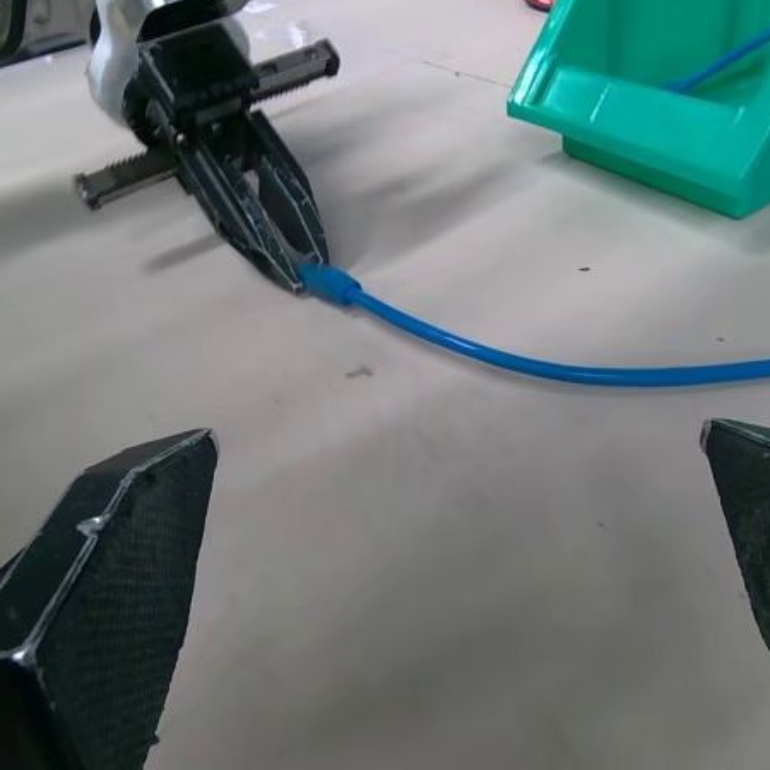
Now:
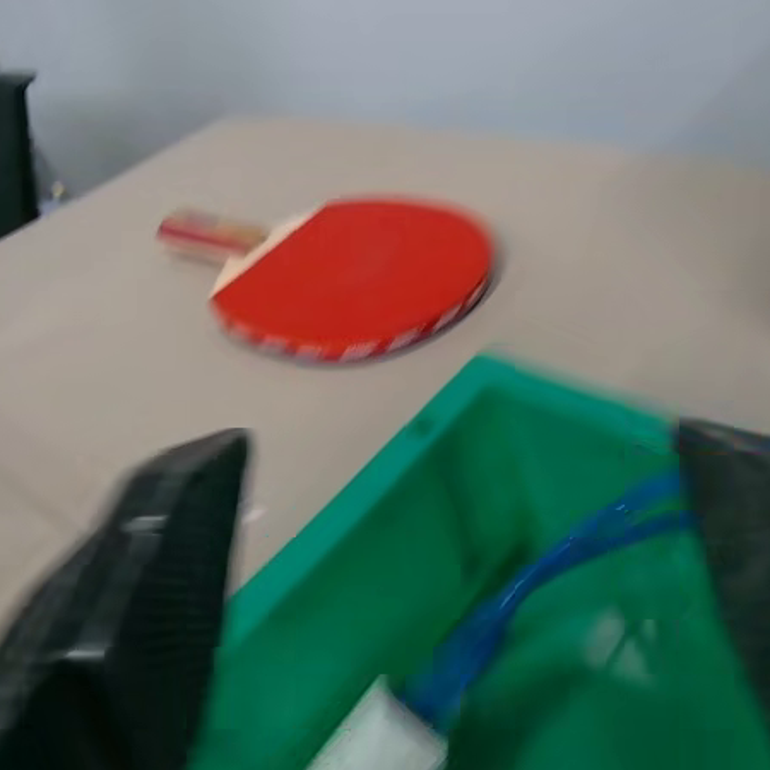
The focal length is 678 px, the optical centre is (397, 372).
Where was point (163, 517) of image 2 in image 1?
on the gripper
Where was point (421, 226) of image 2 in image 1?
out of view
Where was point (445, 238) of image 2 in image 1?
out of view
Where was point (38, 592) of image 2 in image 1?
on the gripper
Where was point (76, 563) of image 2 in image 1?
on the gripper
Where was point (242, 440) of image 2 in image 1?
on the gripper
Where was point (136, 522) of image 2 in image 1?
on the gripper
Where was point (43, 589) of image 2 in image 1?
on the gripper
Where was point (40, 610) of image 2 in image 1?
on the gripper
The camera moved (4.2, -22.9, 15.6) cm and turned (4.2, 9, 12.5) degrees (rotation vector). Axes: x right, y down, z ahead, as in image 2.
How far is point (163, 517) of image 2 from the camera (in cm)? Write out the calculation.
Same point in image 1: it moves with the camera, so can't triangulate
Estimated depth ≈ 7.0 cm
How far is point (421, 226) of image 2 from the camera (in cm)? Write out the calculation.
Same point in image 1: out of view, so can't triangulate
Estimated depth ≈ 41.4 cm
